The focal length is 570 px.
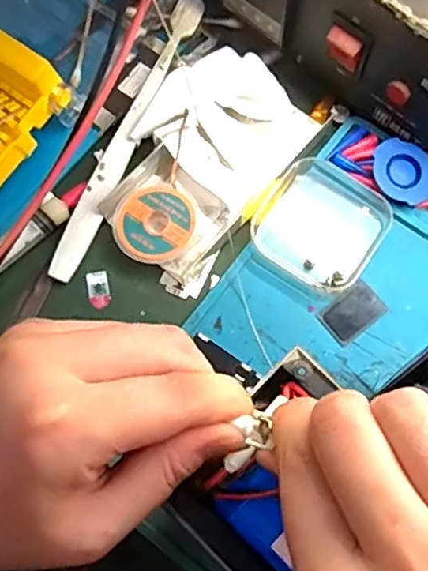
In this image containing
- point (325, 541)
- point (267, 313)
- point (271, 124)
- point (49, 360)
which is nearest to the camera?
point (325, 541)

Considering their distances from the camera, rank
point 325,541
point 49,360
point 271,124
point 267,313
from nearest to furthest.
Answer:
point 325,541 < point 49,360 < point 267,313 < point 271,124

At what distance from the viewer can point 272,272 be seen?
1.005ft

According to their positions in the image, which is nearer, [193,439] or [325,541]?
[325,541]

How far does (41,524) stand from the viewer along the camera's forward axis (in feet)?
0.602

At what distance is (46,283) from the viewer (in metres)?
0.311

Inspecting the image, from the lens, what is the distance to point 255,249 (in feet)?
1.016

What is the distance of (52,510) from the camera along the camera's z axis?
182 millimetres

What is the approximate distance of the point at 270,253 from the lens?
1.014ft

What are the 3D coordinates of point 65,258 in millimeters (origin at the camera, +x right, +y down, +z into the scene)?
(-77, -14, 310)

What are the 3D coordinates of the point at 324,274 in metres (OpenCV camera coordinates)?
(0.061, -0.006, 0.304)

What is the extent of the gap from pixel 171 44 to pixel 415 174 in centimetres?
15.9

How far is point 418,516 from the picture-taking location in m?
0.141

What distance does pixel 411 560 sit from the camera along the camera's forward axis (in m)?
0.136

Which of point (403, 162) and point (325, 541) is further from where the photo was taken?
point (403, 162)

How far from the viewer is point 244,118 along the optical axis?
0.331m

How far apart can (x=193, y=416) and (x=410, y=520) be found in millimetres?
80

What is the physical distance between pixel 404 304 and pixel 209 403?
0.471 ft

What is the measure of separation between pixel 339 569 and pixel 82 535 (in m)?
0.087

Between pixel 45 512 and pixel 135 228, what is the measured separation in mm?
162

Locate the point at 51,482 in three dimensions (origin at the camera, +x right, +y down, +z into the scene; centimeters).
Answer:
(-4.8, 5.9, 17.6)

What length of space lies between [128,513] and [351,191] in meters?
0.207
